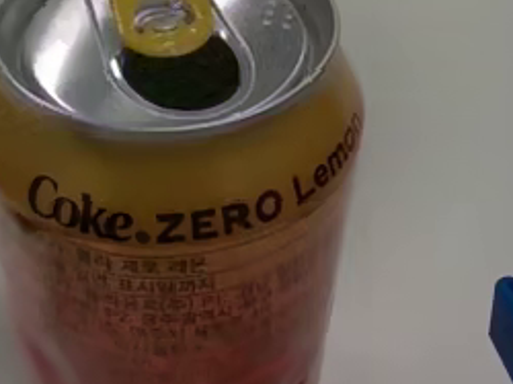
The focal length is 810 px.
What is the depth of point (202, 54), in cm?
12.4
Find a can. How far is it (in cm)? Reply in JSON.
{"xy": [165, 177], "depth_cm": 11.2}
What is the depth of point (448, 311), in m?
0.234
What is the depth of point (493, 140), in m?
0.289
